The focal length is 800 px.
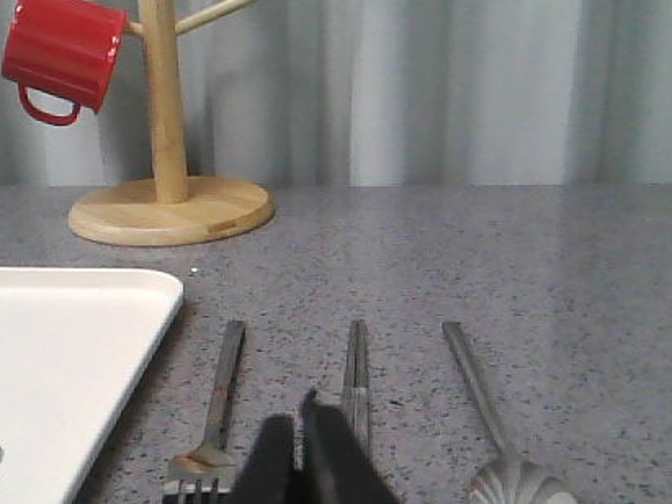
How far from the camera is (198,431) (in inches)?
12.65

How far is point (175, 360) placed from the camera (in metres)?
0.378

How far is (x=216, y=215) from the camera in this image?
1.833 ft

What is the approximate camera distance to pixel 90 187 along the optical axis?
676 mm

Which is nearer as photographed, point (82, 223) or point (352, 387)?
point (352, 387)

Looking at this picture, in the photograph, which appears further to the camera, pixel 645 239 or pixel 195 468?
pixel 645 239

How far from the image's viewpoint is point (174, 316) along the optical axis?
0.425m

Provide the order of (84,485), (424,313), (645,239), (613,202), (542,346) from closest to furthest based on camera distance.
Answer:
(84,485)
(542,346)
(424,313)
(645,239)
(613,202)

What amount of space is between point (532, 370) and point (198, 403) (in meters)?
0.151

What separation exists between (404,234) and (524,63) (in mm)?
193

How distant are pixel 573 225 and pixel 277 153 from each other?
0.808 ft

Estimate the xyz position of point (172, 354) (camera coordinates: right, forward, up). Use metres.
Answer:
(-0.079, 0.384, -0.049)

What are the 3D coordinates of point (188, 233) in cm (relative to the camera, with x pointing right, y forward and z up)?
(-9.9, 53.5, 1.3)

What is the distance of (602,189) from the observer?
0.662 m

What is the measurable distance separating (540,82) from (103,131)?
0.359m

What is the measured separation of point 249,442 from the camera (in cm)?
31.4

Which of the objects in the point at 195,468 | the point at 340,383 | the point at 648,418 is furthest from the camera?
the point at 340,383

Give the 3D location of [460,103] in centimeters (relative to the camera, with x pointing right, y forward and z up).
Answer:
(10.1, 66.2, 12.0)

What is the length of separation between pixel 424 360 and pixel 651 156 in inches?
15.20

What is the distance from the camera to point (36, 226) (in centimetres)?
57.2

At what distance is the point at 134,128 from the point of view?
679mm

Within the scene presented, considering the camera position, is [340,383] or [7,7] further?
[7,7]

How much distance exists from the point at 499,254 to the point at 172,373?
0.786ft
